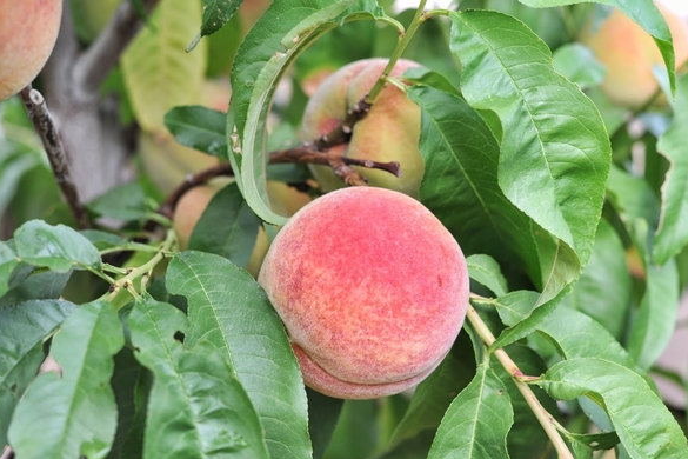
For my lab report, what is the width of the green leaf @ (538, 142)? 3.5 cm
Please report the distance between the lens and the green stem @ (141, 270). 39.3 cm
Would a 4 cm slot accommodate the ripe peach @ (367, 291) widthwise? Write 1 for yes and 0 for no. 0
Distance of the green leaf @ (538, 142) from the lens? 37.6 cm
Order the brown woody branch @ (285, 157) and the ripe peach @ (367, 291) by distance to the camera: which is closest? the ripe peach
